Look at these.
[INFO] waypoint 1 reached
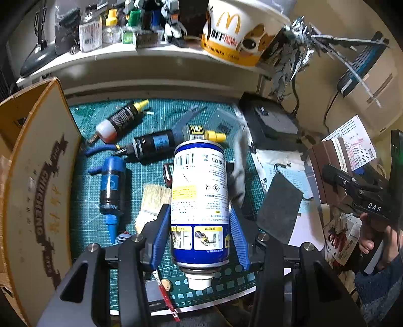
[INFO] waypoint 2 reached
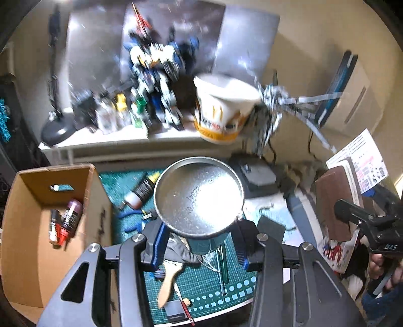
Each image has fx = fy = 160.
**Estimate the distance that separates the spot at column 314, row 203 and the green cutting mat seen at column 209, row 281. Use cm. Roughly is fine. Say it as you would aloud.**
Seventy-five centimetres

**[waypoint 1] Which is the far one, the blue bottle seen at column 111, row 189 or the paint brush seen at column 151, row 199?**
The paint brush

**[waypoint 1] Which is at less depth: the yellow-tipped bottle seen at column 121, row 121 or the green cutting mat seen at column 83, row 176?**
The green cutting mat

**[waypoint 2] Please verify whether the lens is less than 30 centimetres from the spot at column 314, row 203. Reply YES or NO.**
NO

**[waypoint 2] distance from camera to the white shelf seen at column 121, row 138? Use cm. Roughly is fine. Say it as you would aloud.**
Thirty-five centimetres

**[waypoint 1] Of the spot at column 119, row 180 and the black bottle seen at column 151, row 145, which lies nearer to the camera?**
The spot at column 119, row 180

